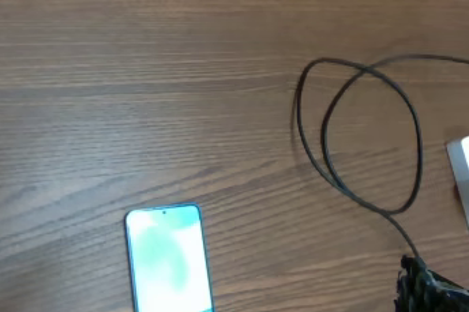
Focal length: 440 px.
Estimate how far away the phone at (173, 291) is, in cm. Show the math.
True size ≈ 7.4 cm
Opposite edges: (134, 296), (210, 287)
Size in the image = √((210 - 134)² + (296 - 287)²) = 77 px
Distance = focal length × true size / size in the image = 440 × 7.4 / 77 = 42.3 cm
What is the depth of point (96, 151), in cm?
42.8
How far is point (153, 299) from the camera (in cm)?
40.8
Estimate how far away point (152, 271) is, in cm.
41.3
